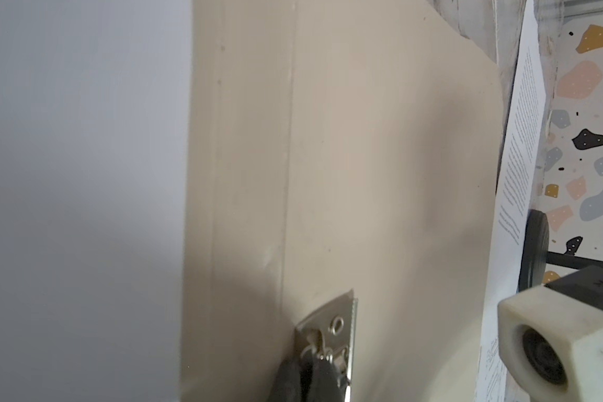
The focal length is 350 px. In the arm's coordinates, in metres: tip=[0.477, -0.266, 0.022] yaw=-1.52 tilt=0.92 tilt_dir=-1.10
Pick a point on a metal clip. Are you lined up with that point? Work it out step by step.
Metal clip: at (337, 329)
Going straight down, the gripper lands at: (289, 374)
Offset right in the image: about 0.021 m
Offset up in the image: about 0.004 m
Image right, in the arm's axes = (cos(yaw), sin(yaw)) = (cos(-1.52), sin(-1.52)) = (0.051, -0.999)
Image up, in the arm's axes = (-sin(yaw), cos(yaw)) = (0.999, 0.051)
Move = offset right * image right + offset up * image up = 0.021 * (0.051, -0.999) + 0.004 * (0.999, 0.051) = (0.005, -0.021) m
Goal = tip + move = (0.477, -0.266) + (0.005, -0.021) = (0.482, -0.287) m
Length of the move = sqrt(0.005^2 + (-0.021)^2) = 0.022 m
Lined up (within 0.02 m)? 0.022 >= 0.02, so no
